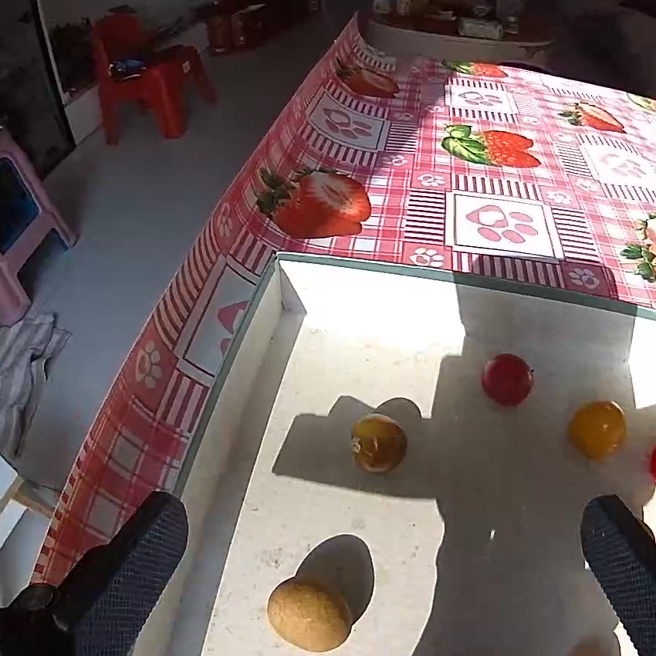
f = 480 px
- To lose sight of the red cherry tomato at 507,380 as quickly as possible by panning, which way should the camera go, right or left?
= left
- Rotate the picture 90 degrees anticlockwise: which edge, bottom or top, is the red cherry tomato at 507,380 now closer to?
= top
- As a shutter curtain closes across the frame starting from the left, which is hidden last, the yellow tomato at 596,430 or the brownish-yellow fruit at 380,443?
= the yellow tomato
